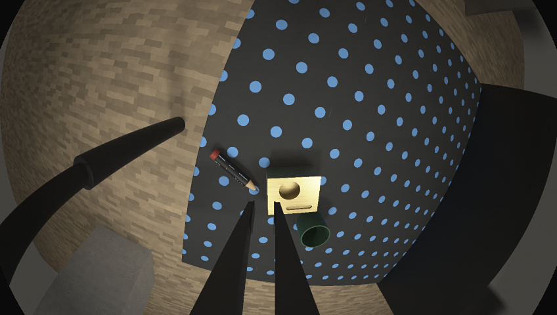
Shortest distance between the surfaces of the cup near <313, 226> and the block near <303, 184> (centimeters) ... 3.0 cm
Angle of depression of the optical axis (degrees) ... 70°
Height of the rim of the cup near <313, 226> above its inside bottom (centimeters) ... 4.5 cm
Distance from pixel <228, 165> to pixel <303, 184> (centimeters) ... 12.8 cm
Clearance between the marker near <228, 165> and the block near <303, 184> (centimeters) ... 1.5 cm
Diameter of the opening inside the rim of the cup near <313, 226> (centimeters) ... 5.6 cm
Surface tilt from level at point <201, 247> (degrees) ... 0°
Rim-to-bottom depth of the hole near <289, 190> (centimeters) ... 1.7 cm
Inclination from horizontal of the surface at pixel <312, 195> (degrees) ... 0°
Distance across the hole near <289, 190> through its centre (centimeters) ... 3.5 cm
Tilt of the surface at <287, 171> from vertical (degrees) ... 0°
